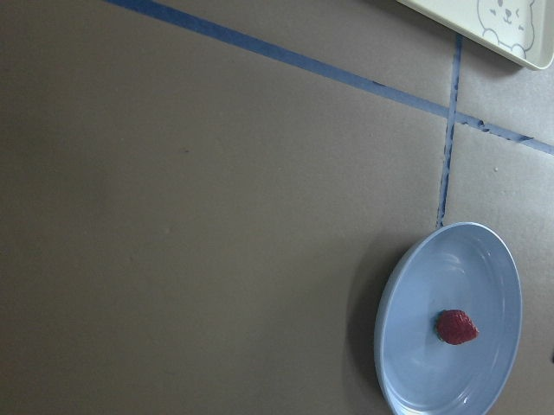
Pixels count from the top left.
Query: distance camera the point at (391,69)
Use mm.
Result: 348
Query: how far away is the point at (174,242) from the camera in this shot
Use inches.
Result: 10.3
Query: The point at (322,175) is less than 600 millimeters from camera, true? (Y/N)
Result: Y
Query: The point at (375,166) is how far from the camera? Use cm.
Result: 34.4
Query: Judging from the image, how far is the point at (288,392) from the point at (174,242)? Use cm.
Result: 15.0
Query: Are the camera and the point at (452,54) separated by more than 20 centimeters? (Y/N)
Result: Y
